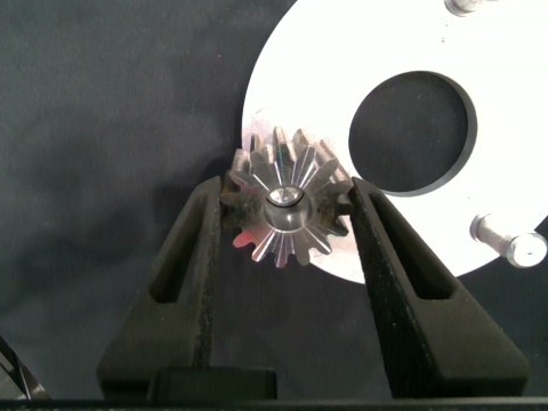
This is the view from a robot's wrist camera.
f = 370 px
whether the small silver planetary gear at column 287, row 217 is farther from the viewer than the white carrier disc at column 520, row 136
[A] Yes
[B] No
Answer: B
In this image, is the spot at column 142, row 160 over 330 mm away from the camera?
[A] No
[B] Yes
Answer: A
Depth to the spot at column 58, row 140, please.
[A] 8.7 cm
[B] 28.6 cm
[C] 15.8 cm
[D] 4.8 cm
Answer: C
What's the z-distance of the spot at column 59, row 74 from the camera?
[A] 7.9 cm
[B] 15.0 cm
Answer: B
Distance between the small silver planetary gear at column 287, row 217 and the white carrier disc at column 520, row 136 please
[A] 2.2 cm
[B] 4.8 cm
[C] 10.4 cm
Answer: C
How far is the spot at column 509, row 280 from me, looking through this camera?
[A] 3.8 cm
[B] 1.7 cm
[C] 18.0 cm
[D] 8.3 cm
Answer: C
